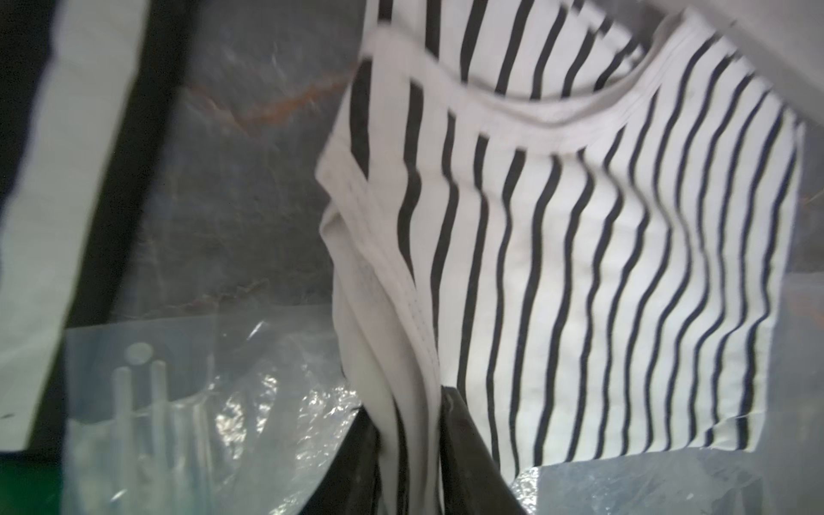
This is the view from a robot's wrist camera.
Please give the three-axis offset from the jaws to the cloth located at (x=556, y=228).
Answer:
Your fingertips get to the cloth located at (x=556, y=228) if you move the hand 7.0 cm right, 3.5 cm up and 6.6 cm forward.
